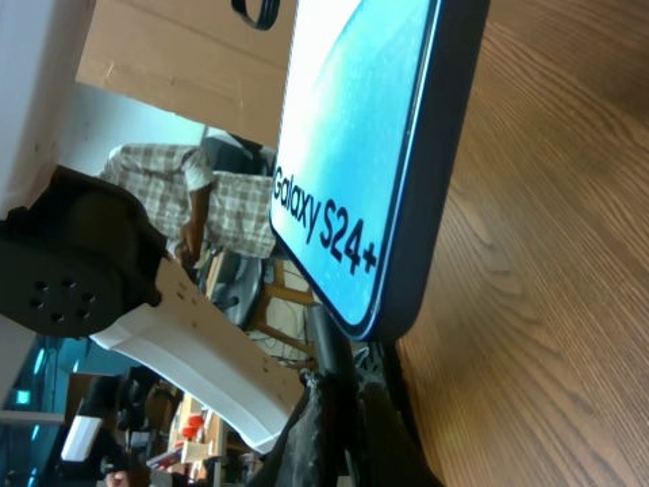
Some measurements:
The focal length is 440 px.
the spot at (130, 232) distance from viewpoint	0.300 meters
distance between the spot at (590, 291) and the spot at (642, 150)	0.110 meters
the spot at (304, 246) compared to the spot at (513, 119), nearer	the spot at (304, 246)
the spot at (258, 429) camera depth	0.390 meters
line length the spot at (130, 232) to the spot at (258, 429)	0.205 meters
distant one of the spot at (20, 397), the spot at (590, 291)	the spot at (20, 397)
